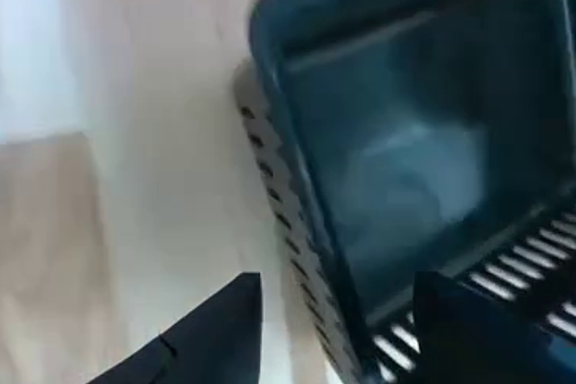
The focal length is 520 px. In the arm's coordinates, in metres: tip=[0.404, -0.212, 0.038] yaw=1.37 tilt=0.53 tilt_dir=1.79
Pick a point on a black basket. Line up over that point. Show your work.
Black basket: pixel (502, 88)
Where the gripper would land: (257, 256)
Offset right in the picture: about 0.090 m
Offset up in the picture: about 0.050 m
Picture right, in the arm's axes = (cos(yaw), sin(yaw)) = (cos(1.37), sin(1.37)) = (0.199, 0.980)
Picture up, in the arm's axes = (-sin(yaw), cos(yaw)) = (-0.980, 0.199)
Move = offset right * picture right + offset up * picture up = 0.090 * (0.199, 0.980) + 0.050 * (-0.980, 0.199) = (-0.031, 0.098) m
Target = tip + move = (0.404, -0.212) + (-0.031, 0.098) = (0.373, -0.114) m
Distance to move = sqrt((-0.031)^2 + 0.098^2) = 0.103 m
Already lined up (within 0.02 m)? 0.103 >= 0.02, so no
